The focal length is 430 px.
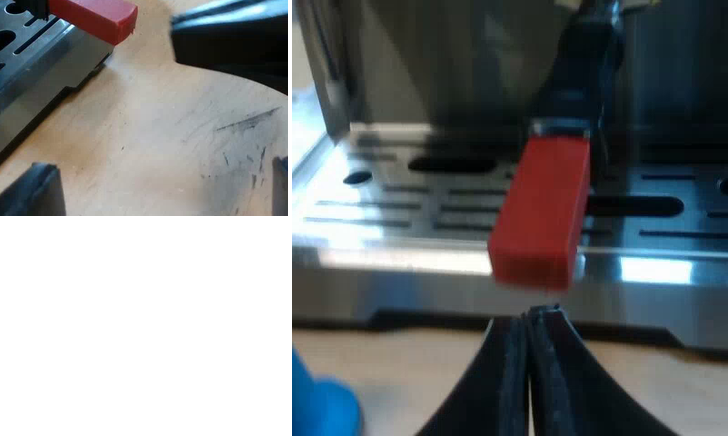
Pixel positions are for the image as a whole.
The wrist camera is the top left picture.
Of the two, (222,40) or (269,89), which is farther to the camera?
(269,89)

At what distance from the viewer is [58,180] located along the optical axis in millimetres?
118

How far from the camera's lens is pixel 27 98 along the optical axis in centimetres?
33.1

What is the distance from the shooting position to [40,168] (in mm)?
112

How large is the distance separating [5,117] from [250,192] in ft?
0.628

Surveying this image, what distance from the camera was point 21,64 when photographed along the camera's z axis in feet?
1.105

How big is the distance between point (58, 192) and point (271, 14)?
4.45 inches

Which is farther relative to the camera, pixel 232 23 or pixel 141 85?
pixel 141 85

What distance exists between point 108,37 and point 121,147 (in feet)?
0.470

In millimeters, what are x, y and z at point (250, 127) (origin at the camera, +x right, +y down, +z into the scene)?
(94, 17, 377)

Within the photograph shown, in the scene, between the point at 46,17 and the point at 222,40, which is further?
the point at 46,17

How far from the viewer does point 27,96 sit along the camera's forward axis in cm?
33.0

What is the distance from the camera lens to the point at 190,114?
0.385m

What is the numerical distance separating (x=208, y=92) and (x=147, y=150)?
90 mm

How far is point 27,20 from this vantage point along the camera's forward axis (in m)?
0.375

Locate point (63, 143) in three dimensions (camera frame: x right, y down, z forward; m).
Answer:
(-0.066, 0.029, 0.357)

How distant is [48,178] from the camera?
10.6 cm
